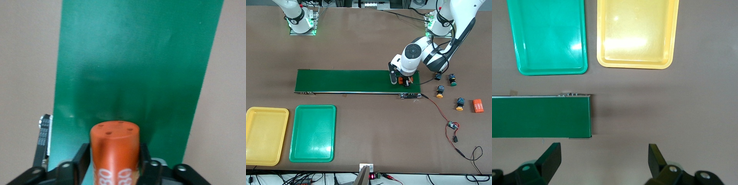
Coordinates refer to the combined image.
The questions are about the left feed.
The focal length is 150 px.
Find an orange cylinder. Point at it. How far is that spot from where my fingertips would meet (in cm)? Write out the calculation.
Where the fingertips would meet: at (114, 150), depth ≈ 16.4 cm
Orange cylinder: at (114, 148), depth ≈ 12.3 cm
Ahead = object depth - fingertip depth = 12.3 - 16.4 = -4.1 cm
Right of the fingertips ≈ 0.3 cm
Down from the fingertips ≈ -1.7 cm
Total distance = √(ahead² + right² + down²) = √((-4.1)² + 0.3² + (-1.7)²) = 4.4 cm
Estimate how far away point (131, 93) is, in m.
0.150
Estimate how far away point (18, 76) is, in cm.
21.5
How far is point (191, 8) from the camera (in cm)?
13.5
